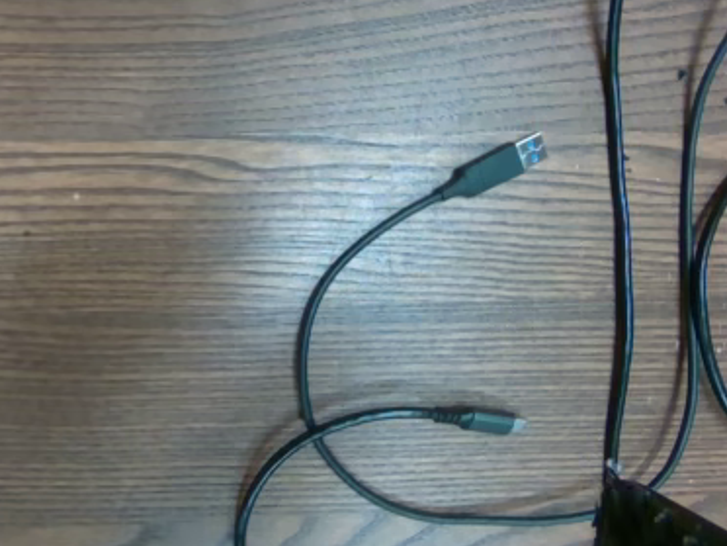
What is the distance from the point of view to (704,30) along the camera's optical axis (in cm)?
29.9

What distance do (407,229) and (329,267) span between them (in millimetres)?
37

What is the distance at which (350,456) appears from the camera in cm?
27.6

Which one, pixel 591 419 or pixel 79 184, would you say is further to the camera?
pixel 591 419

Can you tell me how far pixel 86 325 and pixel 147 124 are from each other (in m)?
0.09

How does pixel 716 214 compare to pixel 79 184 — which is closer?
pixel 79 184

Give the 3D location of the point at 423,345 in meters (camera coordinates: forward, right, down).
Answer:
(0.280, 0.025, 0.031)

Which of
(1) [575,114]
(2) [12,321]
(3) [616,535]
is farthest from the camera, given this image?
(1) [575,114]

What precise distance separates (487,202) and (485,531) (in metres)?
0.14

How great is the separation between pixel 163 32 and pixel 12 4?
2.45 inches

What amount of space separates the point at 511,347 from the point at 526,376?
1.5cm

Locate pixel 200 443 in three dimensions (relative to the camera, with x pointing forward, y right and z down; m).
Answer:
(0.264, -0.070, 0.073)

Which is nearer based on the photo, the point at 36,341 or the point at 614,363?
the point at 36,341

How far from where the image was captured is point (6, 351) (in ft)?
0.82

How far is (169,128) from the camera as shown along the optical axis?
10.21 inches

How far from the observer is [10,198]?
249mm

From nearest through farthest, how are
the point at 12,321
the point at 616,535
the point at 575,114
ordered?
the point at 616,535 → the point at 12,321 → the point at 575,114

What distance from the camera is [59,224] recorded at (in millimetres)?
252

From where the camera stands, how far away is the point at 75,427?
25.5 cm

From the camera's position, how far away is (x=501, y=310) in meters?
0.28

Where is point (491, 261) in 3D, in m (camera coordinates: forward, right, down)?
(0.284, 0.055, -0.005)

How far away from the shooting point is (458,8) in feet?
0.92

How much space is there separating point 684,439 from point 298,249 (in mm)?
195
